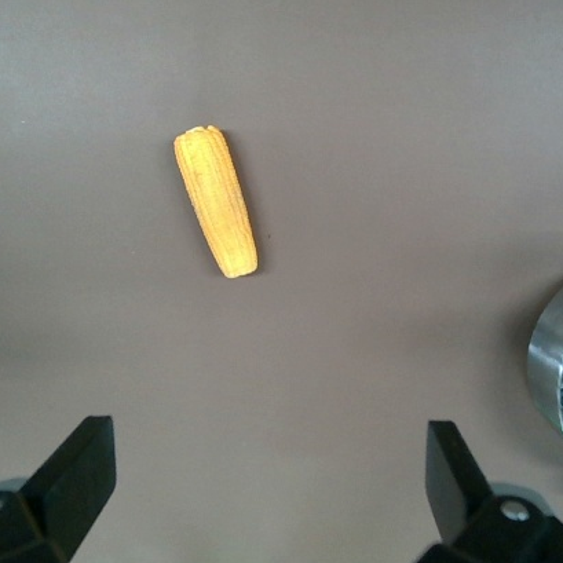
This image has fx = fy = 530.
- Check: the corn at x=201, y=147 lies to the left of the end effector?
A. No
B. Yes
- B.
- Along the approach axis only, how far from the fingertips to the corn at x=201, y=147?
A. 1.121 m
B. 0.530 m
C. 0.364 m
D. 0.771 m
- C.
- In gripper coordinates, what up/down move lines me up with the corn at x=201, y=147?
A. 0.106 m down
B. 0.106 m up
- B.
